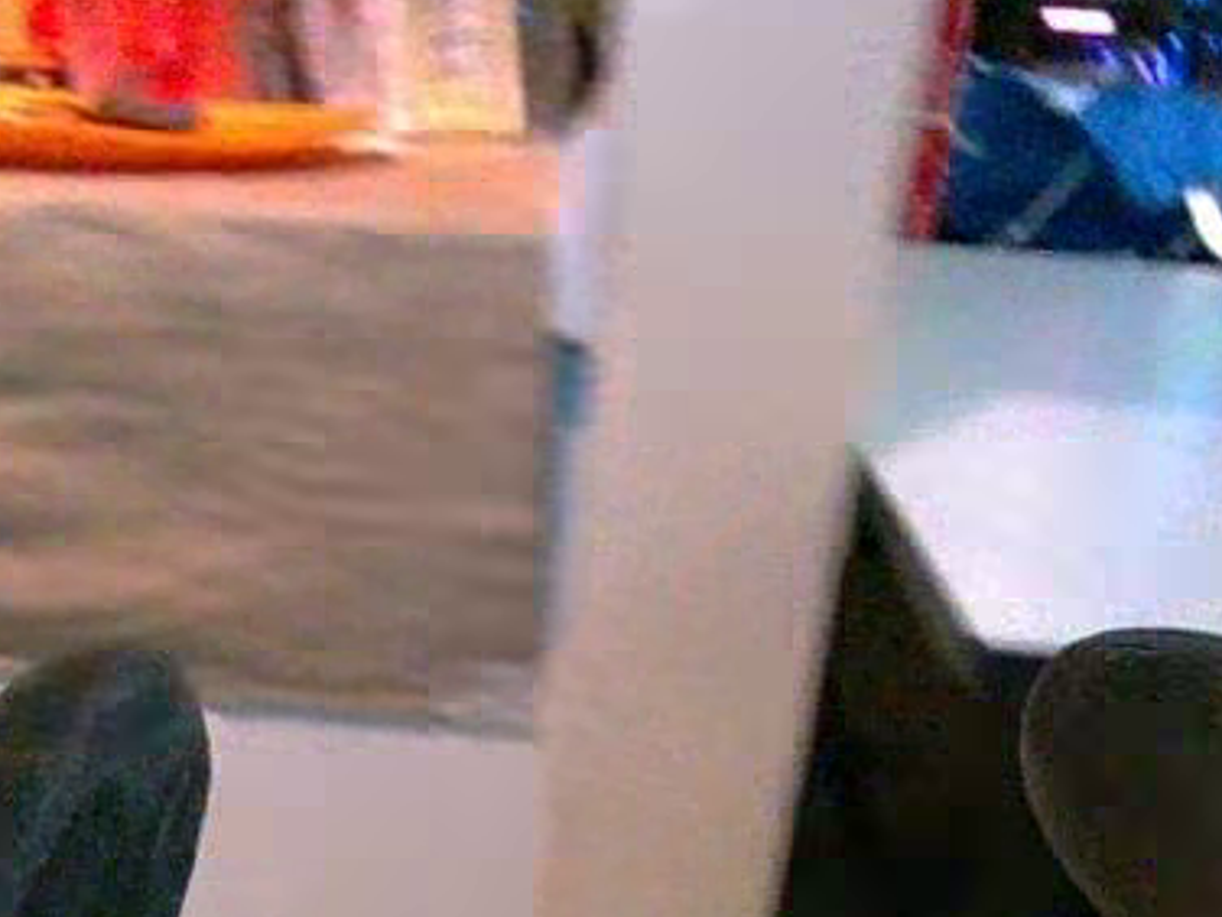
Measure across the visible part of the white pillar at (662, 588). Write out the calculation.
True size ≈ 9.8 cm
Edges: (557, 575), (831, 611)
Size in the image = √((831 − 557)² + (611 − 575)²) = 276 px
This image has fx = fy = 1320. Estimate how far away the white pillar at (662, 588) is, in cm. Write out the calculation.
Distance = focal length × true size / size in the image = 1320 × 9.8 / 276 = 46.9 cm
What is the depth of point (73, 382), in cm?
45.0
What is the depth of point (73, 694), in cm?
8.6
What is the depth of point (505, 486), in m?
0.455
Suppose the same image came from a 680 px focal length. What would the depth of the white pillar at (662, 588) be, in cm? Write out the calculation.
Distance = focal length × true size / size in the image = 680 × 9.8 / 276 = 24.1 cm
